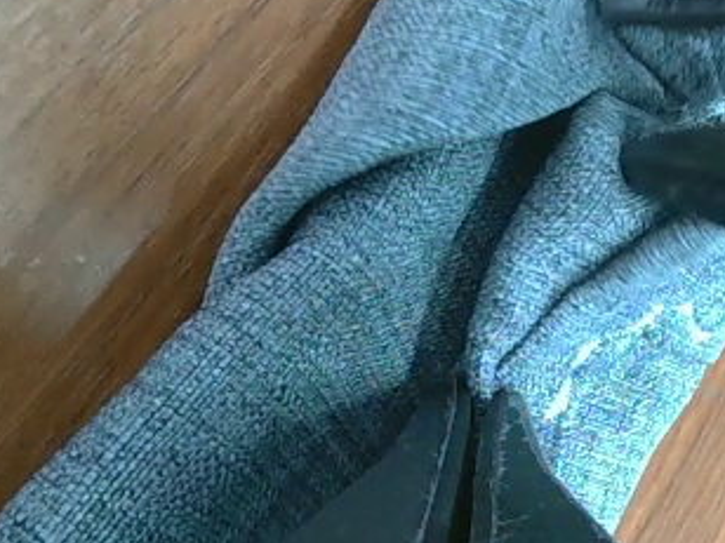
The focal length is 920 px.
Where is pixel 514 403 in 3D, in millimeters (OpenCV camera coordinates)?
(22, 19, 130)

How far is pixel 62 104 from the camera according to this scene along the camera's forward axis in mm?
115

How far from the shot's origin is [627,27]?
12.3 cm

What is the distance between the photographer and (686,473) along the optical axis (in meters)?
0.21

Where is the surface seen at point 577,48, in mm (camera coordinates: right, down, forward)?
(31, -32, 129)

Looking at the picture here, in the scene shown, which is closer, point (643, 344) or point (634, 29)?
point (634, 29)

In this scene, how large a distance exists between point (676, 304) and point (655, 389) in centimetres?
1.9

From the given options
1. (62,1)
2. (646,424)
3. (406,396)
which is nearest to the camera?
(62,1)

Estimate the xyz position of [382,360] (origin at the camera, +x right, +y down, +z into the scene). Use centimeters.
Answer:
(0.3, 1.2, 12.9)

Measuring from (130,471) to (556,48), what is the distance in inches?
3.07

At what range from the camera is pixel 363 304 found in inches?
4.90

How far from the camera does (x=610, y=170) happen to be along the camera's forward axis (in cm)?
13.2

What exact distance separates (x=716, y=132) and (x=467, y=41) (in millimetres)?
36

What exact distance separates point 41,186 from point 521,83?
62mm

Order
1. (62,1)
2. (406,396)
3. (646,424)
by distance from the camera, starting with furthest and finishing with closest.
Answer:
(646,424) > (406,396) > (62,1)

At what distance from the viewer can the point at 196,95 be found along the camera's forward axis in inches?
4.90

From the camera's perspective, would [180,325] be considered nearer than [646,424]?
Yes

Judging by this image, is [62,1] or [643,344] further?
[643,344]

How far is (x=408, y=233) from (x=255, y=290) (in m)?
0.02

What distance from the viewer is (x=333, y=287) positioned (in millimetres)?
121

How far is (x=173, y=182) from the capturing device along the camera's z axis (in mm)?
125

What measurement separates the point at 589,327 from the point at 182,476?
6.4 centimetres

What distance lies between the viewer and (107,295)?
0.12m
